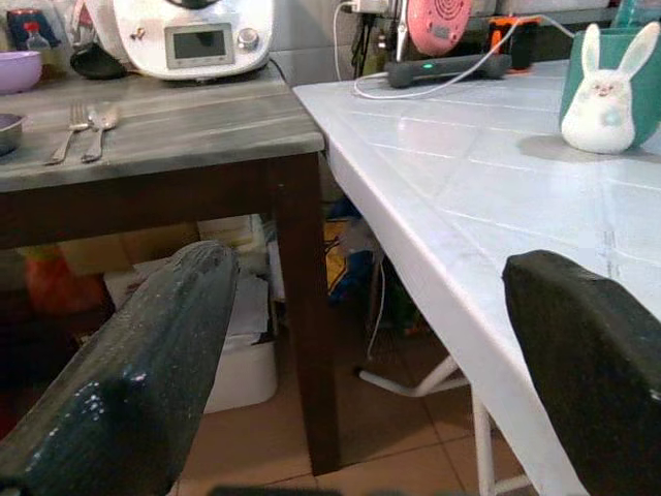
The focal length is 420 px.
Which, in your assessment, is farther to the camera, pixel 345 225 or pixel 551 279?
pixel 345 225

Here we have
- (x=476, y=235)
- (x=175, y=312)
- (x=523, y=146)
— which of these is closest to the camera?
(x=175, y=312)

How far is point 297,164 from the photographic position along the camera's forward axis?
1.678ft

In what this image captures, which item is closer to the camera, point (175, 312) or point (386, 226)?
point (175, 312)

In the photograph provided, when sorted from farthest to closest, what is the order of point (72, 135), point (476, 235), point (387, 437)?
1. point (387, 437)
2. point (72, 135)
3. point (476, 235)

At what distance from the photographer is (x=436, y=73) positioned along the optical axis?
68.0cm

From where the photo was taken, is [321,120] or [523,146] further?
[321,120]

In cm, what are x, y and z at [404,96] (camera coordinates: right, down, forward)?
(11.0, -21.7, 62.1)

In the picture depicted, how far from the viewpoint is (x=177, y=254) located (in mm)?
92

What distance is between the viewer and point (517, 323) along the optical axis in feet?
0.315

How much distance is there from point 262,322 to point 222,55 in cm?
54.4

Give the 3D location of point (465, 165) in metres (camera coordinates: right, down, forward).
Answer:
(0.120, -0.068, 0.372)

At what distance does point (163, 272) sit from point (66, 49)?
1117mm

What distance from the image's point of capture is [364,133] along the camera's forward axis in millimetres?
472

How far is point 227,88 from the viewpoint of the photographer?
74.2cm

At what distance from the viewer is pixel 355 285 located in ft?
3.434

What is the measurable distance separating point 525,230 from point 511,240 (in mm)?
17

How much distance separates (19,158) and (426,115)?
476 mm

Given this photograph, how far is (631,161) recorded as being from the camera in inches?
14.06

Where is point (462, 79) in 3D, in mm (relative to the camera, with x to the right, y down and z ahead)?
(223, -277, 707)

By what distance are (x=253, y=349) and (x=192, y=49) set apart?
63.4 cm

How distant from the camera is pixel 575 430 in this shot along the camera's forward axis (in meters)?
0.075

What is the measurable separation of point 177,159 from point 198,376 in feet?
1.377
